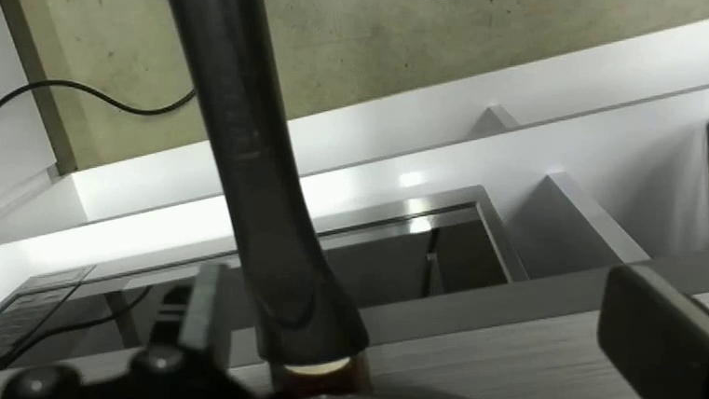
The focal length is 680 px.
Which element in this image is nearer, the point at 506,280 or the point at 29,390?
the point at 29,390

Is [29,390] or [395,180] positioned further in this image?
[395,180]

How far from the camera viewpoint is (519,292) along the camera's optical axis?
1.070 feet

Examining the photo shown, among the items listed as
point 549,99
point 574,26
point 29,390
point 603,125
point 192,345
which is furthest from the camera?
point 574,26

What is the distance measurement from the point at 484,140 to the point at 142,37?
78.1cm

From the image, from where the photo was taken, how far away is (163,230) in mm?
767

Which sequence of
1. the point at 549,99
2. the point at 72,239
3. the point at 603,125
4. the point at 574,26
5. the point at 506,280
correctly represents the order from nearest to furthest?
the point at 506,280, the point at 603,125, the point at 72,239, the point at 549,99, the point at 574,26

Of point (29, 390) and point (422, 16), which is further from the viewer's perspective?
point (422, 16)

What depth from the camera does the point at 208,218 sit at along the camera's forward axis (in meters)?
0.758

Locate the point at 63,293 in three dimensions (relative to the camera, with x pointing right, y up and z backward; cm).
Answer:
(-31.2, -10.1, -70.4)

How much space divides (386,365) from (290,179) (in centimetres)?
13.0

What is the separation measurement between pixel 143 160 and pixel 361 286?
768 millimetres

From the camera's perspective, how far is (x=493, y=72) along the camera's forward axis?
1095 millimetres

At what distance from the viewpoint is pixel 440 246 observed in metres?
0.586

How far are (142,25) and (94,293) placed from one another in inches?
27.63

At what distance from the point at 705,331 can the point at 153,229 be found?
69.9cm

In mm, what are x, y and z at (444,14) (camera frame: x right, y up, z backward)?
(150, 313, -1186)

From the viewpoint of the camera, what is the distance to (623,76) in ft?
3.553

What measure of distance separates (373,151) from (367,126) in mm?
44

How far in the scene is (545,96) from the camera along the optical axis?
1100 mm

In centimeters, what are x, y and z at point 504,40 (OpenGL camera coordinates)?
(25.0, 26.8, -119.3)

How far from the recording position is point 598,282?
0.319 meters

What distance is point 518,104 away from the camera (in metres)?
1.107
